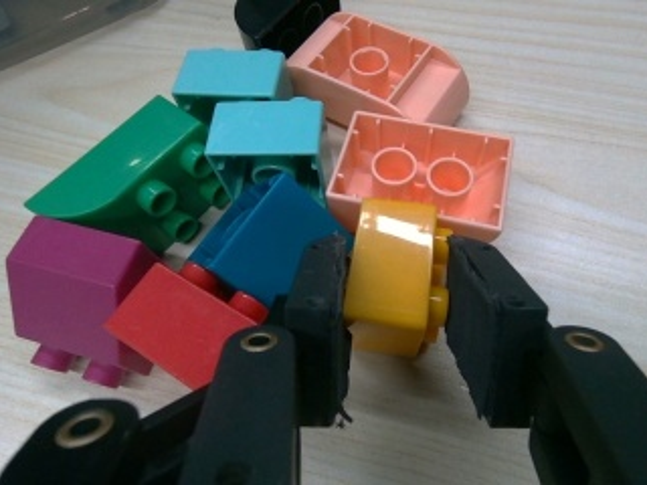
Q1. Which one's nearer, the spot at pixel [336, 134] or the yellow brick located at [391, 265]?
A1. The yellow brick located at [391, 265]

